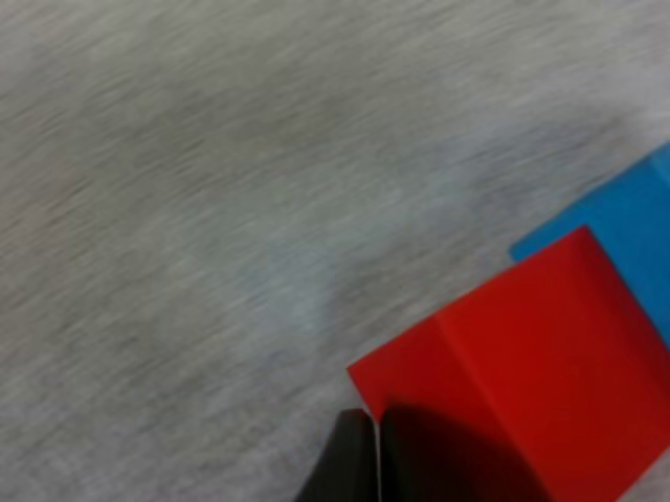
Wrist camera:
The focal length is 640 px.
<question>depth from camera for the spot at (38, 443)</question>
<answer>0.123 m</answer>
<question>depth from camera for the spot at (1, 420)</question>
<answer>0.124 m</answer>
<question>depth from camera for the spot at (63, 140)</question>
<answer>0.133 m</answer>
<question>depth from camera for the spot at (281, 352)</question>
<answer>0.129 m</answer>
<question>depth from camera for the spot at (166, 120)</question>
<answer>0.135 m</answer>
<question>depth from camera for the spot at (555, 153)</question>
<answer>0.139 m</answer>
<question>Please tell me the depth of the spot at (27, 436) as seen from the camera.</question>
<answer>0.123 m</answer>
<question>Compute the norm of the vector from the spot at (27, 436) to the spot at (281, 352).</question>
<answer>0.051 m</answer>
